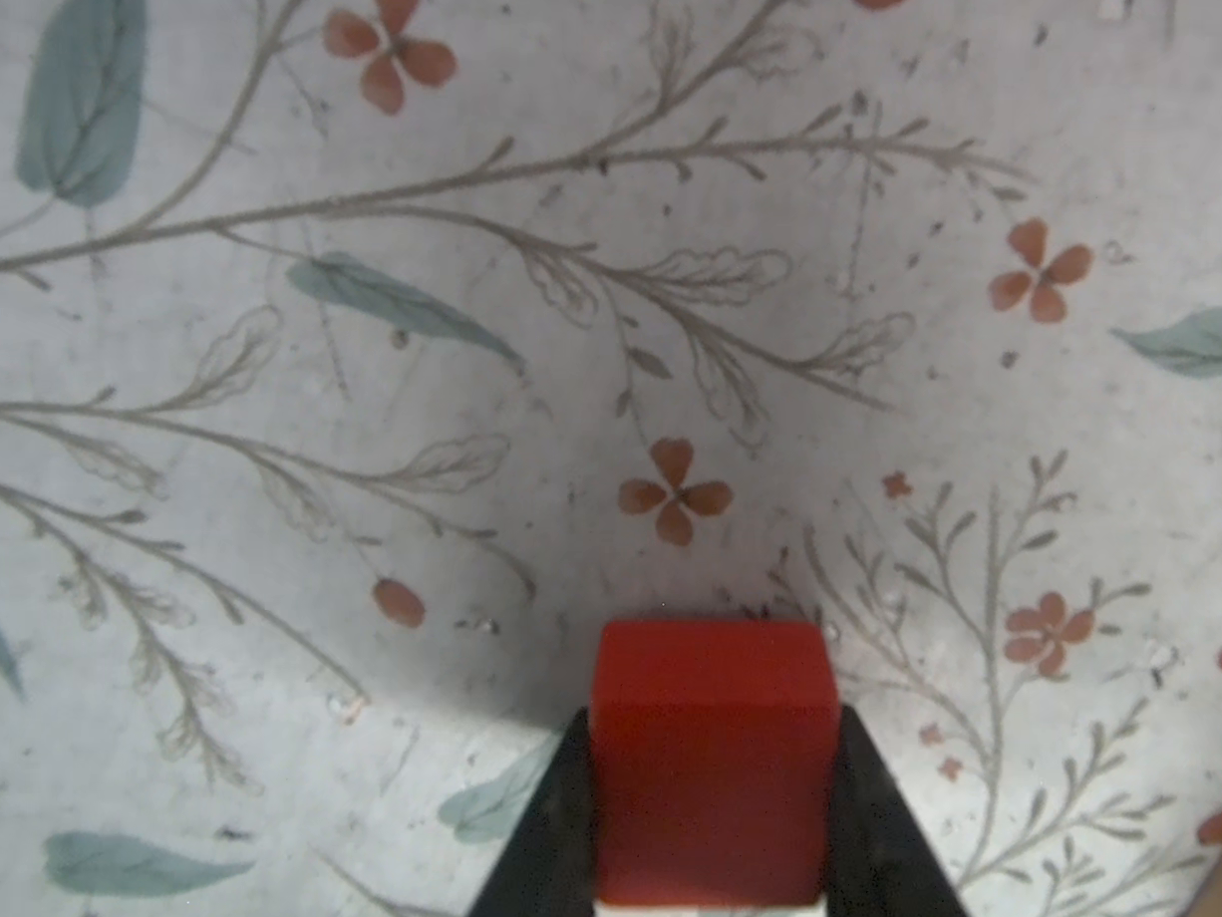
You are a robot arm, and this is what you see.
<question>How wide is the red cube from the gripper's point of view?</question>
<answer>29 mm.</answer>
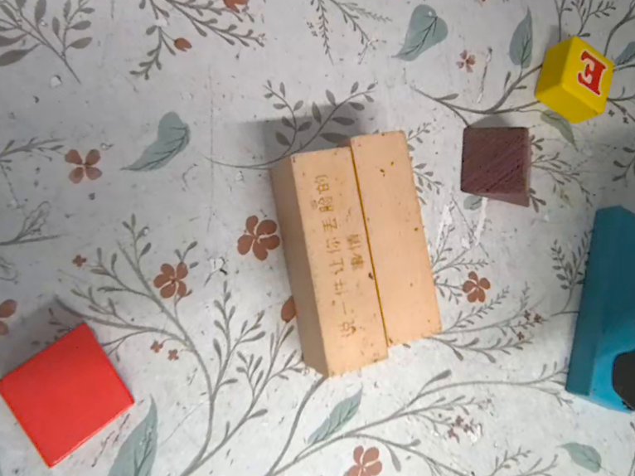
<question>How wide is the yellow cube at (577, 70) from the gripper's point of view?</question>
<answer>36 mm.</answer>
